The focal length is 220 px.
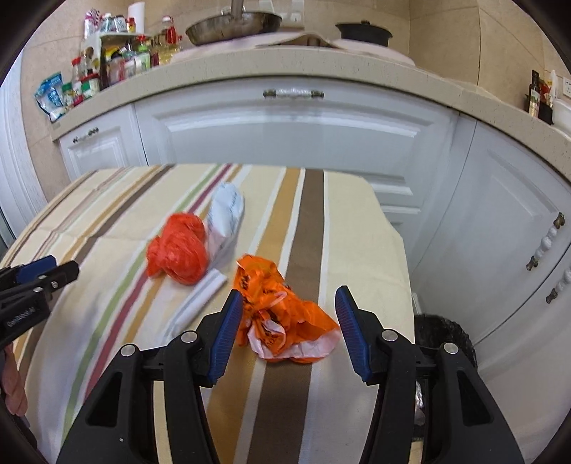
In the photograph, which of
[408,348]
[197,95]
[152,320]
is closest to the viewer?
[408,348]

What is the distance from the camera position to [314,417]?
3.98 inches

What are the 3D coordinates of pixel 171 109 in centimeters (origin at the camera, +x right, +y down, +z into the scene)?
(-26.7, -29.9, 38.1)

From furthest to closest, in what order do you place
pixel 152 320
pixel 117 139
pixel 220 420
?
pixel 117 139, pixel 152 320, pixel 220 420

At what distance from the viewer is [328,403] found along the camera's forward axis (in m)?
0.108

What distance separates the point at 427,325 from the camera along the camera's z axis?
0.383 m

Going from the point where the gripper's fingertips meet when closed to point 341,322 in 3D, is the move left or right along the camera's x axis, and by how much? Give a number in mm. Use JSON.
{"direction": "right", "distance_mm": 26}

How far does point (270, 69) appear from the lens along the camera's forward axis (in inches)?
12.83

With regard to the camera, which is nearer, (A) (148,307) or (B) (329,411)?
(B) (329,411)

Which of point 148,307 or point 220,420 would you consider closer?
point 220,420

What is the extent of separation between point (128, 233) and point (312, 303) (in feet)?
0.792

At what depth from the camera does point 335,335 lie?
0.456ft

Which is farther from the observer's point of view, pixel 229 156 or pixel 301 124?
pixel 229 156

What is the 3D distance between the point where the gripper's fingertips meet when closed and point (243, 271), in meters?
0.041

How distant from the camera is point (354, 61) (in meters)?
0.302

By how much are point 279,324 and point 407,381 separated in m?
0.077

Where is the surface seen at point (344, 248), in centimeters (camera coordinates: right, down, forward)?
(5.5, 0.8, 21.1)

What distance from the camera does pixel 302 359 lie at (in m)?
0.127

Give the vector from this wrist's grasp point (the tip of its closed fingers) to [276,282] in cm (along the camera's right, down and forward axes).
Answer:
(-0.9, -0.7, 2.0)

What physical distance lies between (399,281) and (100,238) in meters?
0.365

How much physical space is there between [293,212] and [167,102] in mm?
411

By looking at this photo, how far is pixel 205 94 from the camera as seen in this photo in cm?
36.5

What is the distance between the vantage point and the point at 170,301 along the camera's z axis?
0.531ft

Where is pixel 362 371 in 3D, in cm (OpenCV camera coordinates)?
(2.8, 4.9, 6.8)

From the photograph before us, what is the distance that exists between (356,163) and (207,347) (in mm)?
504

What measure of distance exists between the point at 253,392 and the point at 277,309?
6.1 centimetres

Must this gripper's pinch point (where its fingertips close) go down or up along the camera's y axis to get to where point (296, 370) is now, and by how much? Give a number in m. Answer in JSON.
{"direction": "down", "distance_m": 0.049}
